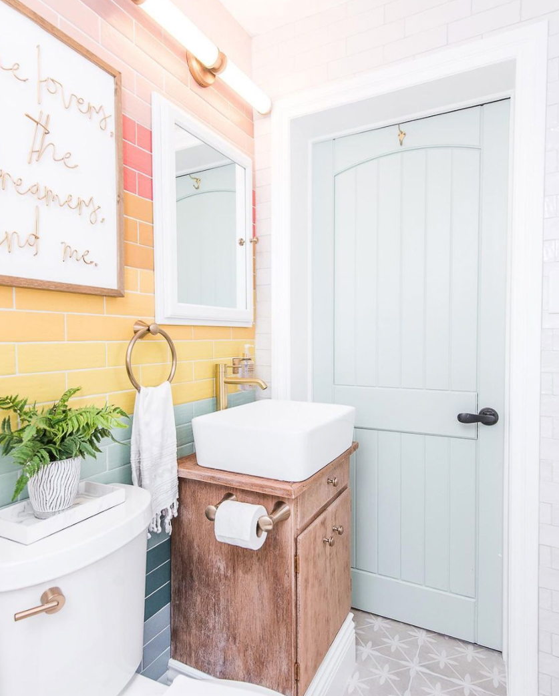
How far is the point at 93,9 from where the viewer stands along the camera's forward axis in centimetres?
113

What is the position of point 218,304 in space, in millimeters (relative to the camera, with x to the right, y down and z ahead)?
(-221, -157, 1620)

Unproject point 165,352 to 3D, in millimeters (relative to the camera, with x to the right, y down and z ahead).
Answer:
(-357, 15, 1400)

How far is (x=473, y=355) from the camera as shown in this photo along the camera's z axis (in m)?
1.73

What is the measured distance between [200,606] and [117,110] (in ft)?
4.66

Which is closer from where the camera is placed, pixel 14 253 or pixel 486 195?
pixel 14 253

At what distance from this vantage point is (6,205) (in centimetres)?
92

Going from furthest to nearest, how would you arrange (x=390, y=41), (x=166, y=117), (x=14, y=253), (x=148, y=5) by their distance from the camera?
(x=390, y=41) > (x=166, y=117) > (x=148, y=5) > (x=14, y=253)

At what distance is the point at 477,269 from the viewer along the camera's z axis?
5.62ft

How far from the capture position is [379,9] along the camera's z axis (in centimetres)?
162

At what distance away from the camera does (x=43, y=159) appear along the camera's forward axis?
39.2 inches

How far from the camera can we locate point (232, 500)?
1.20 m

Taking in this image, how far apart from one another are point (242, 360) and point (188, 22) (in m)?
1.04

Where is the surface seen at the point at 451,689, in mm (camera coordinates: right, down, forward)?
(562, 1123, 1505)

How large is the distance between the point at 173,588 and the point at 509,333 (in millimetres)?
1329

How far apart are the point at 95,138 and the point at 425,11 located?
122 centimetres

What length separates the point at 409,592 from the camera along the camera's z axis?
72.4 inches

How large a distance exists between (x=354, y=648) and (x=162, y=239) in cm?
153

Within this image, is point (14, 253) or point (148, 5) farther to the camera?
point (148, 5)

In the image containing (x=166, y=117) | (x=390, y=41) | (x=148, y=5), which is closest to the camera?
(x=148, y=5)

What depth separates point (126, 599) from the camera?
3.14 feet

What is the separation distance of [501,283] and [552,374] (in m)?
0.42

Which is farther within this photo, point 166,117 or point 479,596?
point 479,596
